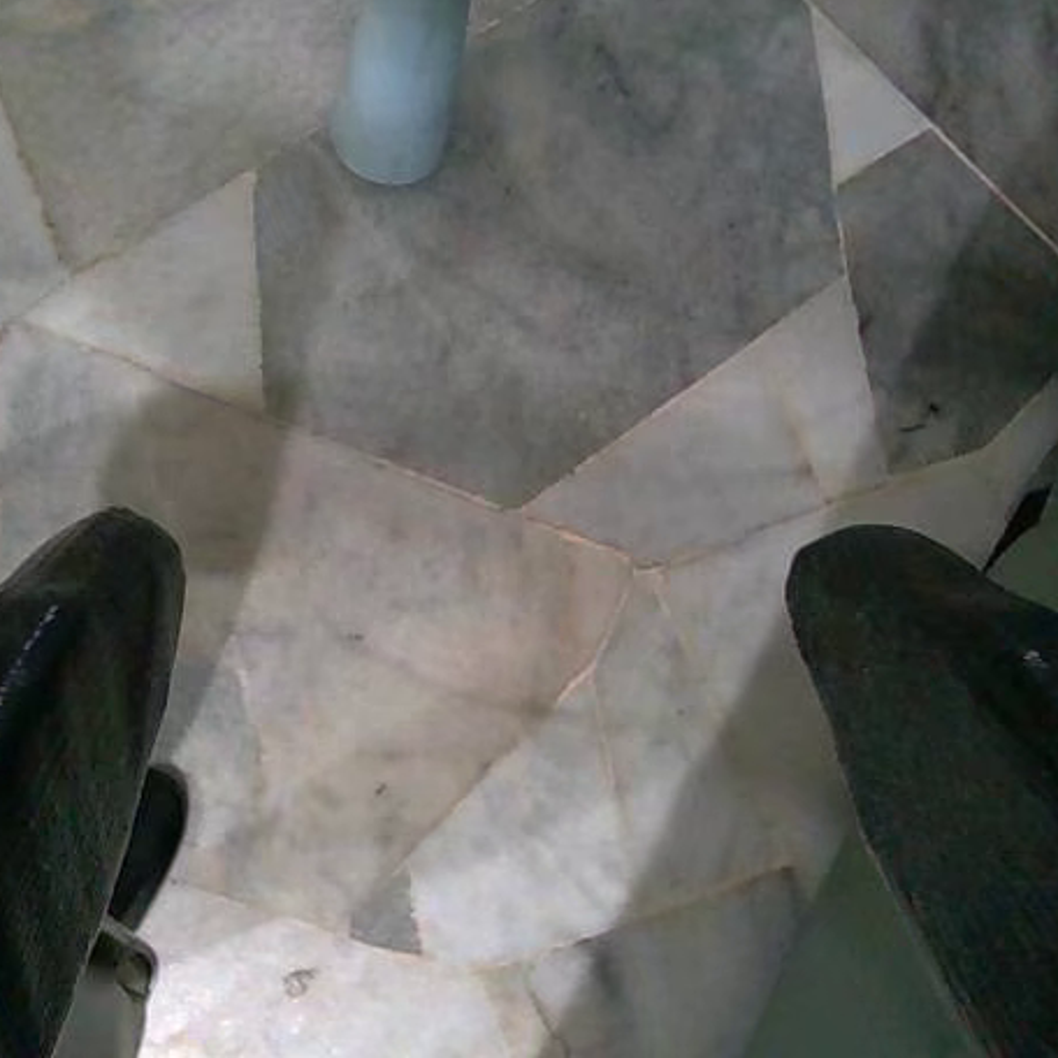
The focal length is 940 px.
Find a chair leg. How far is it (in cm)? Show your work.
Position in the image: (404, 61)
Edges: (349, 50), (459, 70)
Size in pixels = √((459 − 349)² + (70 − 50)²) = 112 px
Actual size ≈ 6.9 cm
Depth = focal length × actual size / size in pixels = 940 × 6.9 / 112 = 57.9 cm
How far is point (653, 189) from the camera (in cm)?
70.2
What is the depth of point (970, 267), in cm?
74.7
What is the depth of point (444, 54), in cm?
56.1
